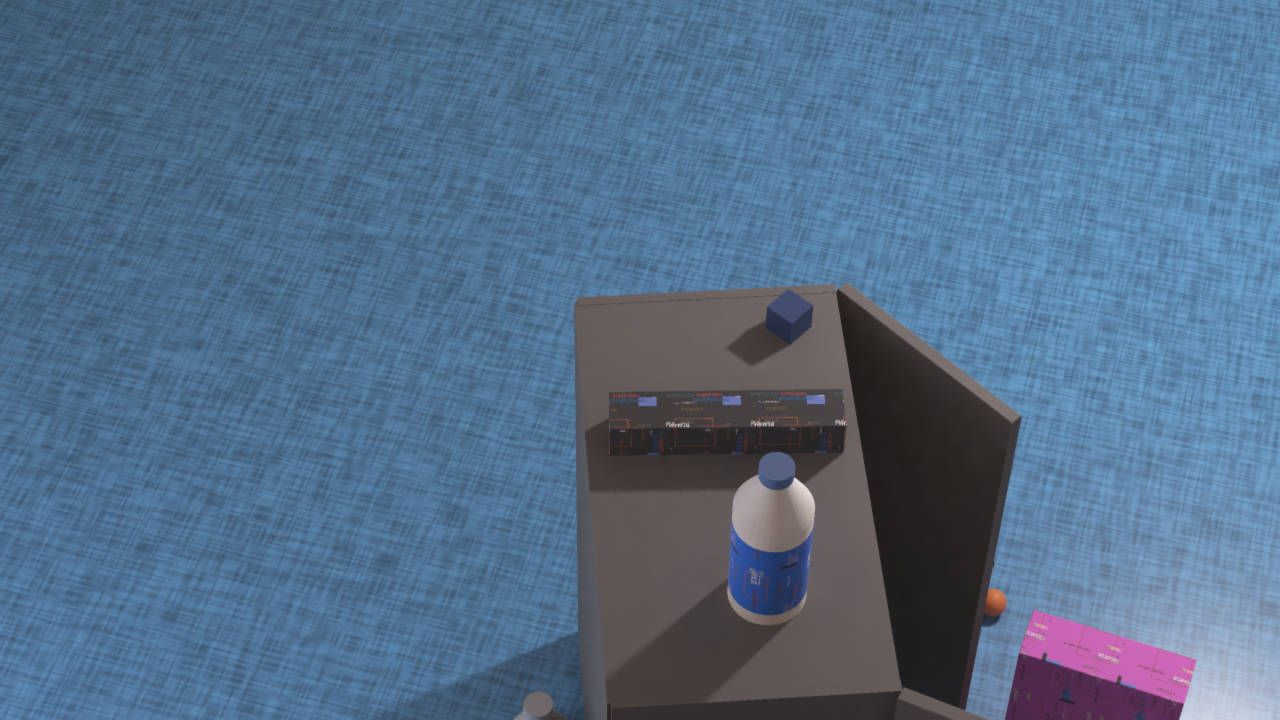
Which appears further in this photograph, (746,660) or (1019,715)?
(1019,715)

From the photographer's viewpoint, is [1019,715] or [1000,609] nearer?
[1019,715]

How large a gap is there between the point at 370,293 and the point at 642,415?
959 mm

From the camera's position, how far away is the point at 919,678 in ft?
9.449

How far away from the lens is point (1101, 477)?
3.148m

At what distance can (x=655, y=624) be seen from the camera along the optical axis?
2332mm

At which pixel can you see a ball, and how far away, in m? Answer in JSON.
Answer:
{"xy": [995, 603], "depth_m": 2.999}

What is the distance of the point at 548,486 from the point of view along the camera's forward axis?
10.273 feet

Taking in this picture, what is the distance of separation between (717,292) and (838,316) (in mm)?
118

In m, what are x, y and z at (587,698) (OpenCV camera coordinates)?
(-0.054, 0.351, 2.794)

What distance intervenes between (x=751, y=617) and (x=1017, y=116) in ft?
4.510

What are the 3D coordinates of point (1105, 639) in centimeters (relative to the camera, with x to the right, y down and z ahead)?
(47.1, 28.3, 272.7)

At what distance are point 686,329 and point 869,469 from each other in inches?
11.48

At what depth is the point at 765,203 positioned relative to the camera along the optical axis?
3.423 m

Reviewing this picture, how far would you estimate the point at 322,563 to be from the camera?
305.8 cm

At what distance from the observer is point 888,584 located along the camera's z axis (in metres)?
2.820

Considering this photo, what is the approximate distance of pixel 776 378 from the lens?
251.0cm

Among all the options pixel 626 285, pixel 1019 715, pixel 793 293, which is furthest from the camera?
pixel 626 285

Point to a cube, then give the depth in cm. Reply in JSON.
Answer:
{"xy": [789, 316], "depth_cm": 251.8}
